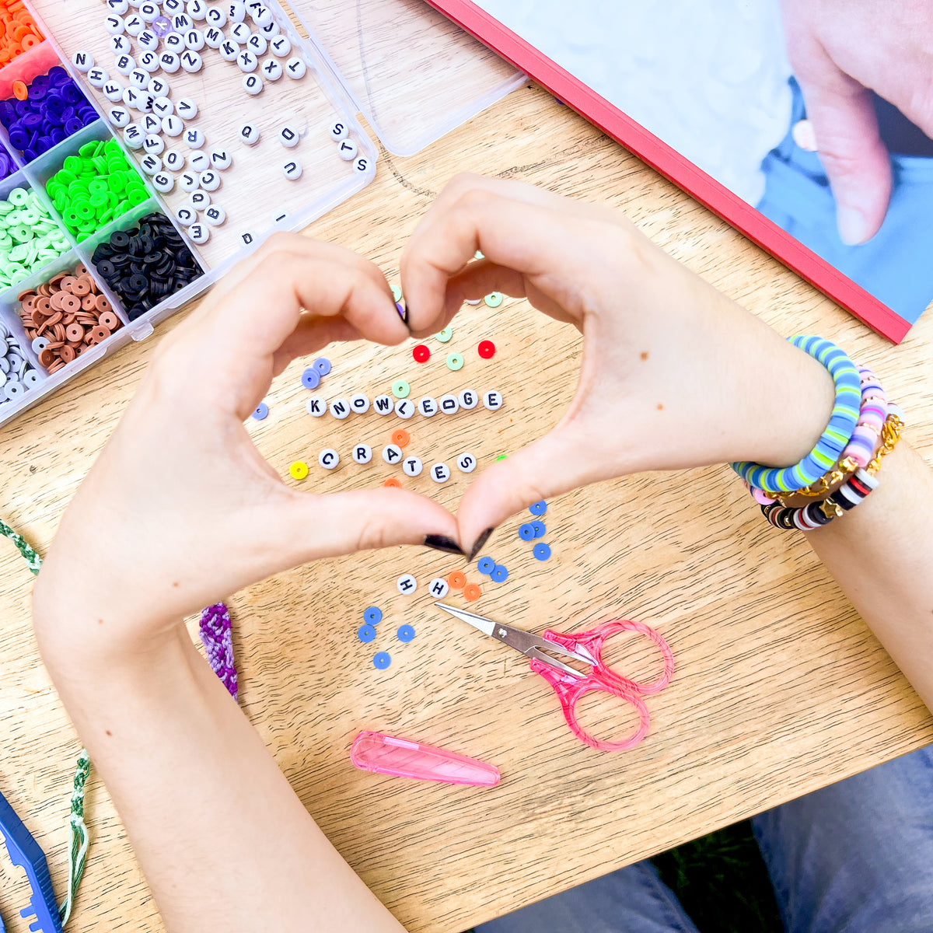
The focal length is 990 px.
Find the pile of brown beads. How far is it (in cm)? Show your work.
Position in the image: (66, 317)
Endpoints: (33, 350), (98, 286)
Size in the image = √((98 - 33)² + (350 - 286)²) = 91 px
Actual size ≈ 3.5 cm
Depth = focal length × actual size / size in the image = 990 × 3.5 / 91 = 38.1 cm
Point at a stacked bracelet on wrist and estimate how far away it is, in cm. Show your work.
Position in the image: (840, 439)
Endpoints: (787, 529), (873, 374)
Size in the image = √((873 - 787)² + (529 - 374)²) = 177 px
Actual size ≈ 5.8 cm
Depth = focal length × actual size / size in the image = 990 × 5.8 / 177 = 32.4 cm
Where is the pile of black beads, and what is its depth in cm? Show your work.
Position in the image: (145, 263)
Endpoints: (106, 281), (186, 246)
Size in the image = √((186 - 106)² + (281 - 246)²) = 87 px
Actual size ≈ 3.4 cm
Depth = focal length × actual size / size in the image = 990 × 3.4 / 87 = 38.7 cm
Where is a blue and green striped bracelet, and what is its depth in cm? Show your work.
Position in the image: (831, 431)
Endpoints: (780, 490), (848, 358)
Size in the image = √((848 - 780)² + (490 - 358)²) = 148 px
Actual size ≈ 4.8 cm
Depth = focal length × actual size / size in the image = 990 × 4.8 / 148 = 32.1 cm
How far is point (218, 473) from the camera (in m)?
0.282
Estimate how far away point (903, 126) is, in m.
0.359
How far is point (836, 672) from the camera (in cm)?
35.4
